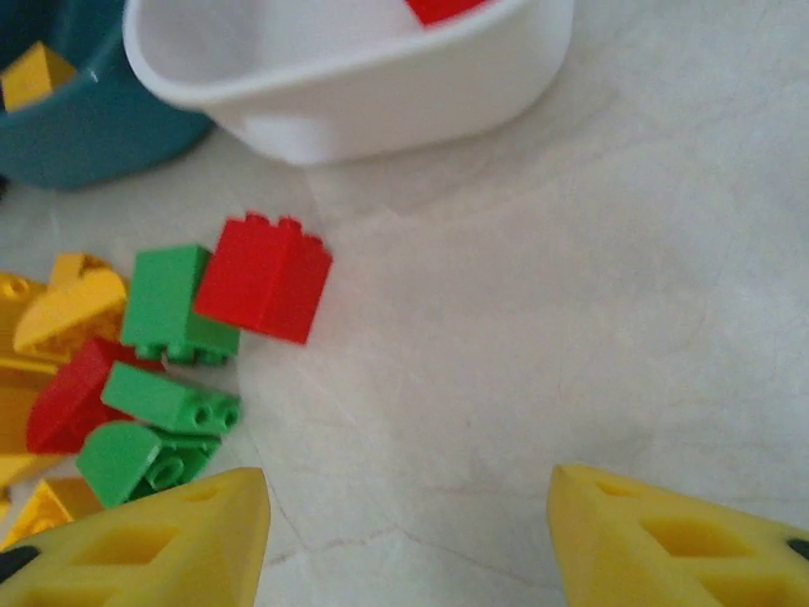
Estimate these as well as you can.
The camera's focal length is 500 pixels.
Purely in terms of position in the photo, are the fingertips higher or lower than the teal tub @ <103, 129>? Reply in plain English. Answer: In the photo, the fingertips appear lower than the teal tub @ <103, 129>.
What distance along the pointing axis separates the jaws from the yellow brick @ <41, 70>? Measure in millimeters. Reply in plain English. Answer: The fingertips would draw even with the yellow brick @ <41, 70> after a forward move of 217 mm.
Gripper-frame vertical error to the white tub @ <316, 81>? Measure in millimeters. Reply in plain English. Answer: The up/down offset of the white tub @ <316, 81> from the tool axis, in the gripper frame, is 67 mm up.
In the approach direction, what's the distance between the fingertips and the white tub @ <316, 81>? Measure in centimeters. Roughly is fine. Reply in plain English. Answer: Ignoring sideways offset, the white tub @ <316, 81> is ahead of the fingertips along the gripper's axis by 9 cm.
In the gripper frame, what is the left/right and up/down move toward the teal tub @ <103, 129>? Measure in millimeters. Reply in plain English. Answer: Aligning the claw with the teal tub @ <103, 129> in the gripper frame takes 130 mm to the left and 47 mm up.
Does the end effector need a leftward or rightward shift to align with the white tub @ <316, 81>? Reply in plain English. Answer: Horizontally, the white tub @ <316, 81> is offset from the gripper to the left.
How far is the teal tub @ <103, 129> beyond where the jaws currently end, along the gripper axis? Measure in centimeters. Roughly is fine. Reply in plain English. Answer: Moving straight along its axis, the tool tip reaches the level of the teal tub @ <103, 129> after 16 cm.
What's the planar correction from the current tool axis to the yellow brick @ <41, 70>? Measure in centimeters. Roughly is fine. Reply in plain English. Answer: The in-plane displacement from the gripper axis to the yellow brick @ <41, 70> amounts to 19 cm to the left and 7 cm up.
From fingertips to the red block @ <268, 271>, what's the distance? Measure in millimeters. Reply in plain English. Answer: From the fingertips, the distance to the red block @ <268, 271> comes to 104 mm.
